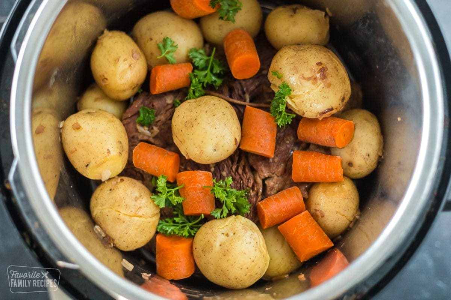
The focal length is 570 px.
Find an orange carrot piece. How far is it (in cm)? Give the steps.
Location: (304, 236)
Endpoints: (288, 220), (322, 251)
Apparent size = sqrt((322 - 288)**2 + (251 - 220)**2) = 46 px
Physical size ~ 2.9 cm
Depth = focal length * physical size / apparent size = 570 * 2.9 / 46 = 35.9 cm
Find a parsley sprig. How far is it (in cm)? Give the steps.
Location: (229, 198)
Endpoints: (212, 179), (243, 215)
Apparent size = sqrt((243 - 212)**2 + (215 - 179)**2) = 48 px
Physical size ~ 3.0 cm
Depth = focal length * physical size / apparent size = 570 * 3.0 / 48 = 35.6 cm
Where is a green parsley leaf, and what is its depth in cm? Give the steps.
Location: (180, 224)
Endpoints: (157, 225), (202, 223)
Apparent size = sqrt((202 - 157)**2 + (225 - 223)**2) = 45 px
Physical size ~ 2.9 cm
Depth = focal length * physical size / apparent size = 570 * 2.9 / 45 = 36.7 cm
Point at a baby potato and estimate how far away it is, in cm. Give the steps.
Location: (311, 80)
Endpoints: (277, 52), (342, 106)
Apparent size = sqrt((342 - 277)**2 + (106 - 52)**2) = 85 px
Physical size ~ 5.2 cm
Depth = focal length * physical size / apparent size = 570 * 5.2 / 85 = 34.9 cm
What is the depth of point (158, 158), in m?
0.374
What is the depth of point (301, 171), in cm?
36.8
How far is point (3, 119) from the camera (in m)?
0.325
